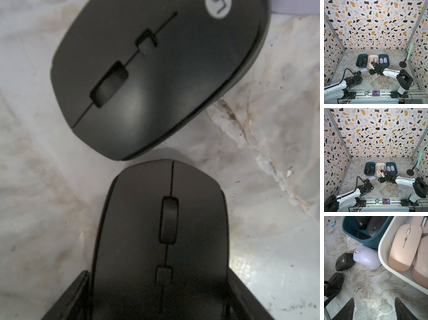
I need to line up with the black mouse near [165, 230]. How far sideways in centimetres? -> right by 0.5 cm
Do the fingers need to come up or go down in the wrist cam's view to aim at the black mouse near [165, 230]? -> up
